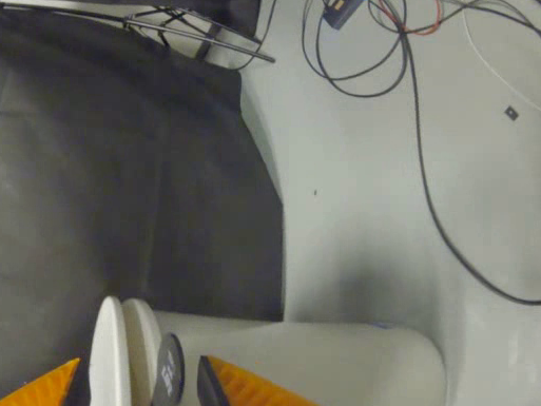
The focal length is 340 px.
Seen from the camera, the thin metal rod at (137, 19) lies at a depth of 879 mm.
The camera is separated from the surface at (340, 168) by 577 mm.
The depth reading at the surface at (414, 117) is 439 mm.
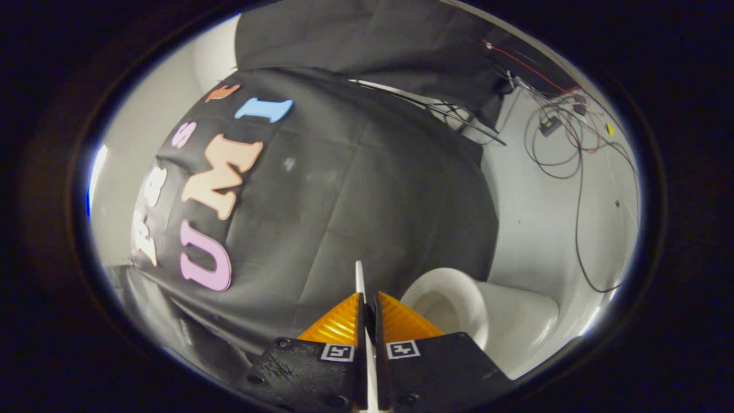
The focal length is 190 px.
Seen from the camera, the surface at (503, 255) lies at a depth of 492 mm.
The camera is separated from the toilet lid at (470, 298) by 171 mm.
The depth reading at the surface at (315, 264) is 499 mm.
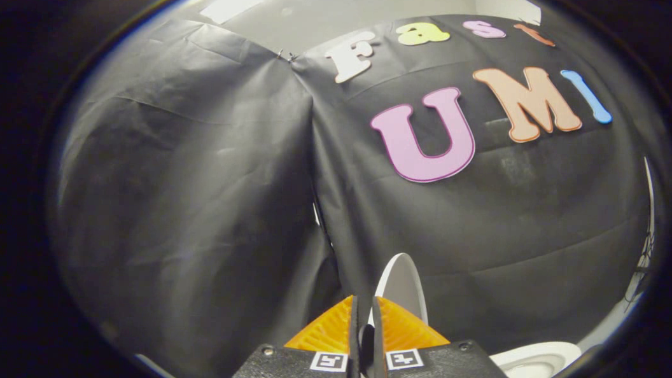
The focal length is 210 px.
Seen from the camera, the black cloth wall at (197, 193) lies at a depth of 389 mm.
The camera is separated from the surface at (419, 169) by 546 mm.
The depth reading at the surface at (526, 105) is 351 mm.
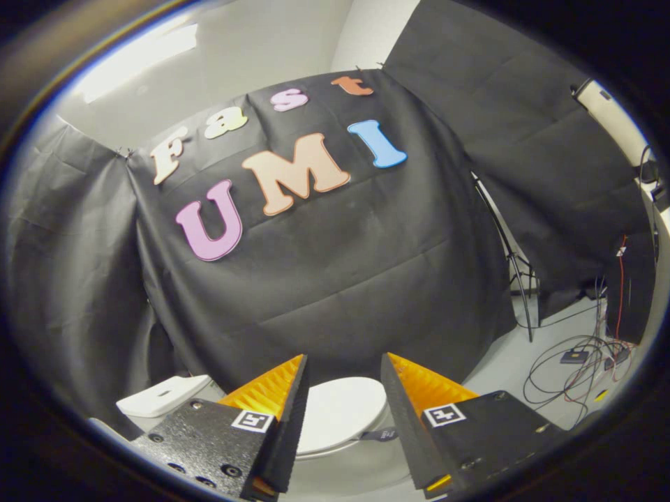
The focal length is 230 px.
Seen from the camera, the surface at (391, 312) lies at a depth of 677 mm.
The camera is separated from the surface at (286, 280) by 696 mm.
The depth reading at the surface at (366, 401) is 307 mm.
